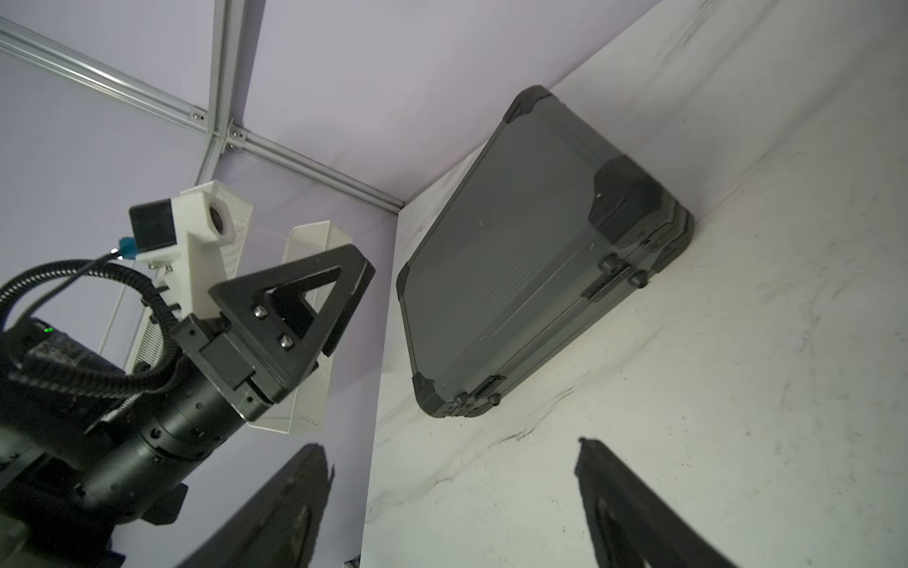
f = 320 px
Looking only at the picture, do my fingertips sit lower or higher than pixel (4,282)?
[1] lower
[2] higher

1

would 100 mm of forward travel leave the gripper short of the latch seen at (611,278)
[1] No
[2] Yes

2

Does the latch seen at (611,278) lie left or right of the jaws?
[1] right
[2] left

1

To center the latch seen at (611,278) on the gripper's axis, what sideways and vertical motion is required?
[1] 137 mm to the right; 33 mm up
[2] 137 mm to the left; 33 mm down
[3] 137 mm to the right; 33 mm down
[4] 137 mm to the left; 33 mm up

3

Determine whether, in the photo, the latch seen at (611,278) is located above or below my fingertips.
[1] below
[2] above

2

